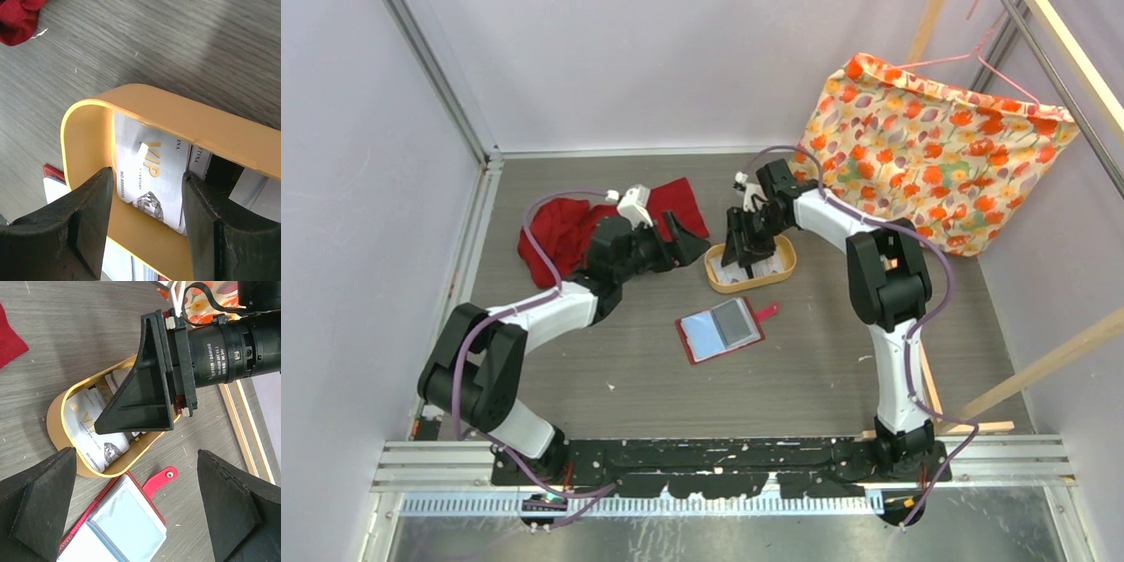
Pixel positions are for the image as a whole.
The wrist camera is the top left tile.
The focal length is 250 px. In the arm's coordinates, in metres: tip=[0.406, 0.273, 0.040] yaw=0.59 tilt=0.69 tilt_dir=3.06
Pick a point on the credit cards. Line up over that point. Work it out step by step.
Credit cards: pixel (152, 175)
Where the gripper would land: (155, 166)
Error right in the image ≈ -0.003 m
Error up in the image ≈ -0.008 m
Image right, in the arm's axes = (cos(yaw), sin(yaw)) = (cos(0.59), sin(0.59)) = (0.831, 0.556)
Image up, in the arm's axes = (-sin(yaw), cos(yaw)) = (-0.556, 0.831)
Move = error right · image right + error up · image up = -0.003 · (0.831, 0.556) + (-0.008) · (-0.556, 0.831) = (0.002, -0.008) m
Target = tip + move = (0.406, 0.273) + (0.002, -0.008) = (0.408, 0.265) m
Length of the move = √(0.002² + (-0.008)²) = 0.008 m
Already lined up (within 0.02 m)? 0.008 < 0.02, so yes
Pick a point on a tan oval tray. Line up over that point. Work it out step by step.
Tan oval tray: pixel (210, 135)
Where the gripper would land: (155, 166)
Error right in the image ≈ 0.040 m
Error up in the image ≈ 0.040 m
Image right, in the arm's axes = (cos(yaw), sin(yaw)) = (cos(0.59), sin(0.59)) = (0.831, 0.556)
Image up, in the arm's axes = (-sin(yaw), cos(yaw)) = (-0.556, 0.831)
Move = error right · image right + error up · image up = 0.040 · (0.831, 0.556) + 0.040 · (-0.556, 0.831) = (0.011, 0.055) m
Target = tip + move = (0.406, 0.273) + (0.011, 0.055) = (0.417, 0.328) m
Length of the move = √(0.011² + 0.055²) = 0.056 m
Already lined up (within 0.02 m)? 0.056 ≥ 0.02, so no
